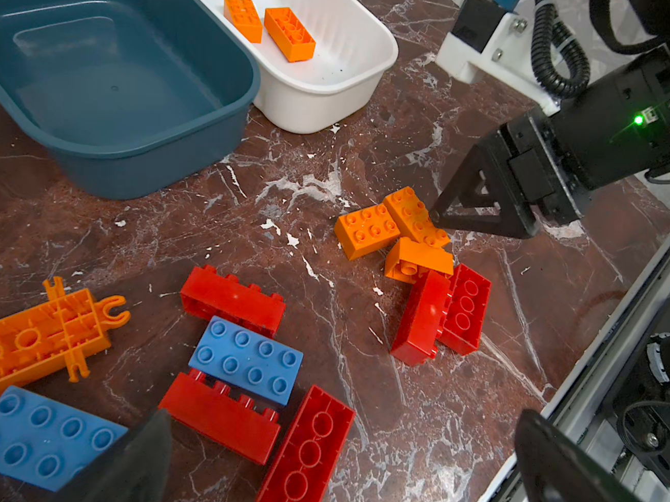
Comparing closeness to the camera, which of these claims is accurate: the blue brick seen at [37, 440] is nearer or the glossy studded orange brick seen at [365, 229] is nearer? The blue brick is nearer
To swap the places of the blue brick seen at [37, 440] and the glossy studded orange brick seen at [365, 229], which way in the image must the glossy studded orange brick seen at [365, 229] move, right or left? Left
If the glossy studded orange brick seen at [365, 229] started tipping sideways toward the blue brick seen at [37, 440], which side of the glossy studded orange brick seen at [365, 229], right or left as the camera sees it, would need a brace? Left
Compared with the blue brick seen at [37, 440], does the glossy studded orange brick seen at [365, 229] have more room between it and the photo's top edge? No
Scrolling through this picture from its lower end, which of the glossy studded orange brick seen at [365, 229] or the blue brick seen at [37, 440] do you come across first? The blue brick
